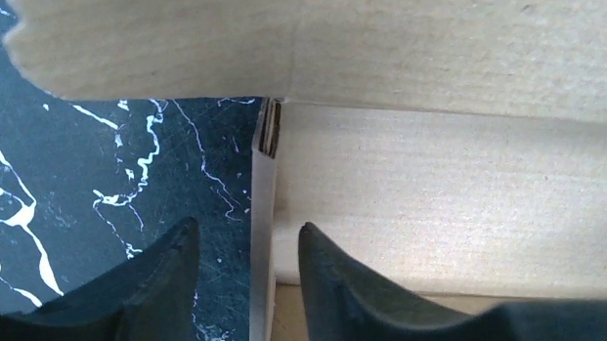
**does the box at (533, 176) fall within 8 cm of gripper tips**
Nope.

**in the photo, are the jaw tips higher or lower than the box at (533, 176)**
Lower.

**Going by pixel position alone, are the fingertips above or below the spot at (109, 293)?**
Above.

